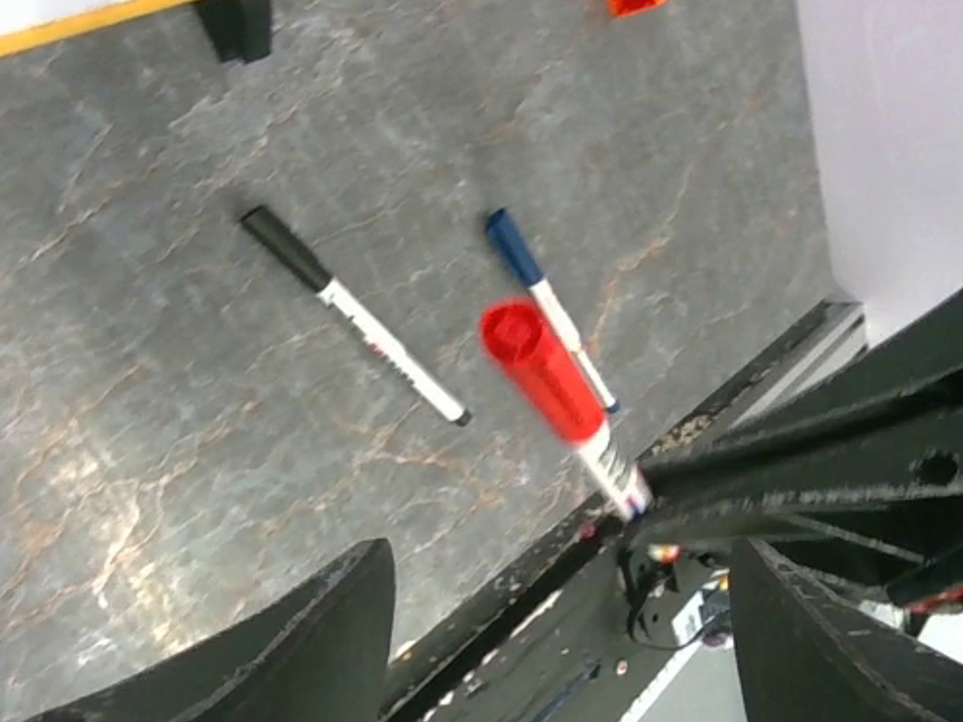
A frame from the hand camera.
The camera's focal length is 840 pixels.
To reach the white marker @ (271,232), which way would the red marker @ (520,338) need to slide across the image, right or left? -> left
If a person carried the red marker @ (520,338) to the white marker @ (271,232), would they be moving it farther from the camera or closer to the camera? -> farther
